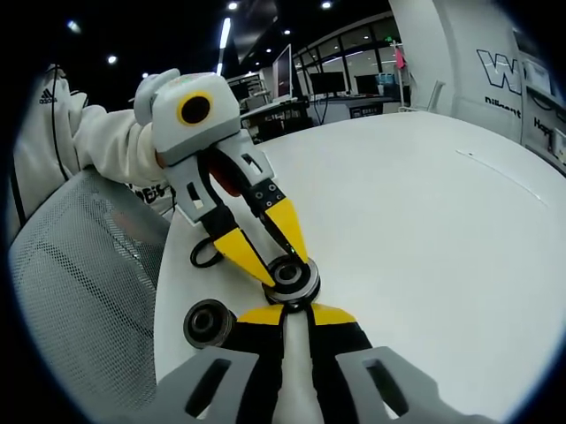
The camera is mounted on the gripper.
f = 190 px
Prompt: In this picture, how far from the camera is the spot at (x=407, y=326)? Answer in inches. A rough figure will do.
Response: 3

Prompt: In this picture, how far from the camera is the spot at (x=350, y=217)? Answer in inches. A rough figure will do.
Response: 7

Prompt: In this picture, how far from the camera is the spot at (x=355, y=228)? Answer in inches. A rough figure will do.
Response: 7

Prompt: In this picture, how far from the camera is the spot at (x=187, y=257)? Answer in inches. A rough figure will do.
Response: 8

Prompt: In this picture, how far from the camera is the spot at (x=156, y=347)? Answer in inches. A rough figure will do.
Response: 4

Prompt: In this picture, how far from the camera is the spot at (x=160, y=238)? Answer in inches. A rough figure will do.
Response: 10

